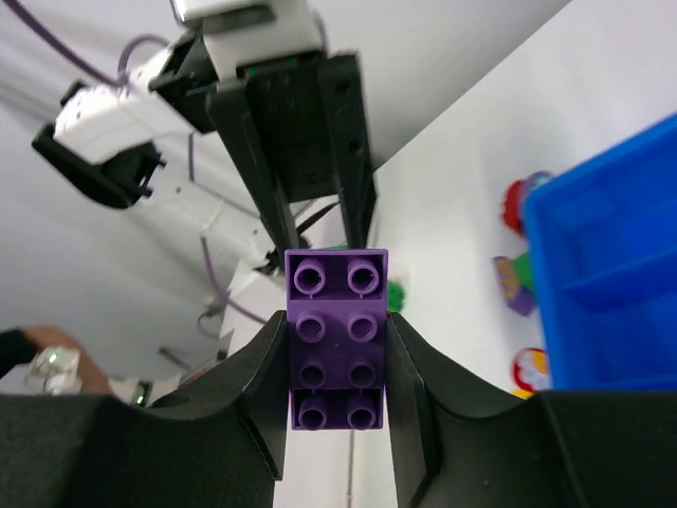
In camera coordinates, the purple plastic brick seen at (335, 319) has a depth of 5.0 inches.
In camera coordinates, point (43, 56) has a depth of 31.3 inches.
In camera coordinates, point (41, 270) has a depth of 53.3 inches.
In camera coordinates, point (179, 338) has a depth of 68.7 inches.
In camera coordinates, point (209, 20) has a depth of 7.9 inches.
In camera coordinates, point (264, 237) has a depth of 24.8 inches.
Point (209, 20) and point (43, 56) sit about 32.9 inches from each other.
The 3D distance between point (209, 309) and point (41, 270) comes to 21.7 inches.
